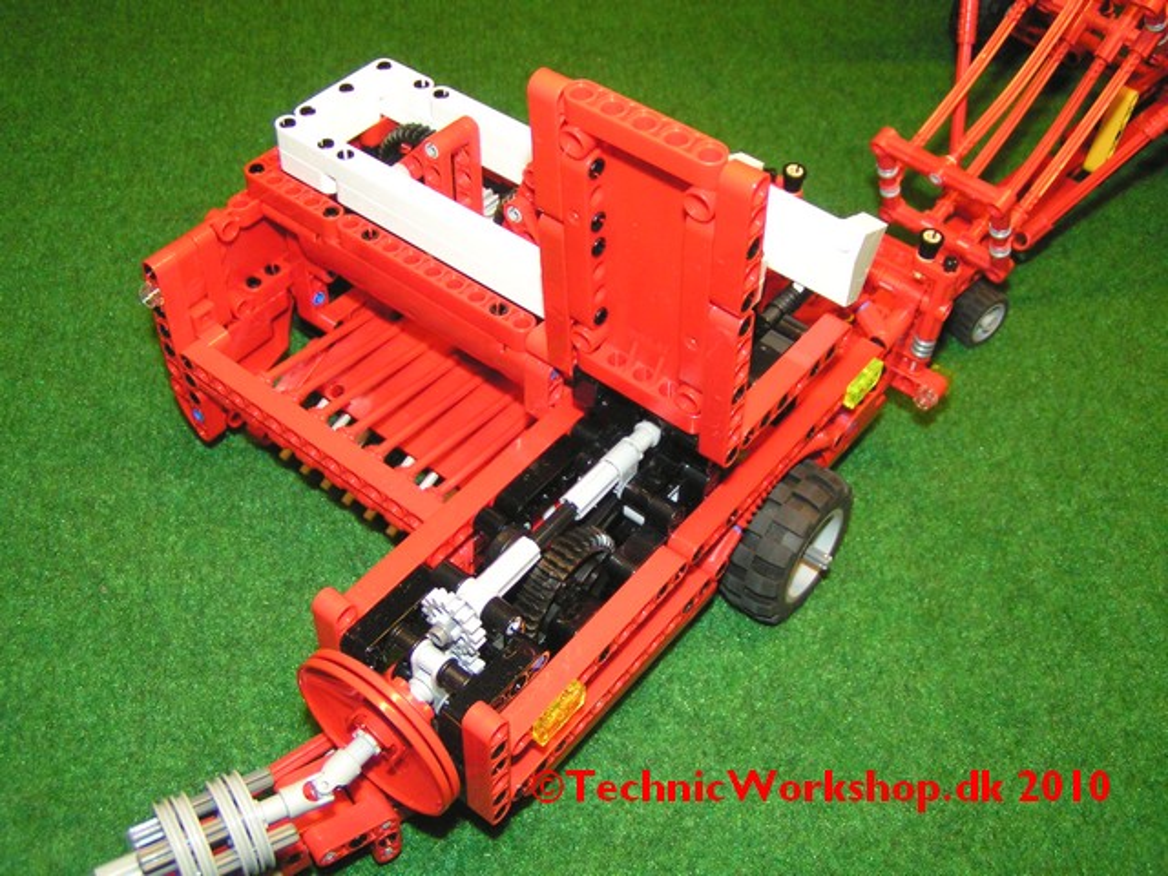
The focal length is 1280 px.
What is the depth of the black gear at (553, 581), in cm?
32.8
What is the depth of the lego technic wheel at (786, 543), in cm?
35.1
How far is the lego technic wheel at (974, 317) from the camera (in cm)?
44.6
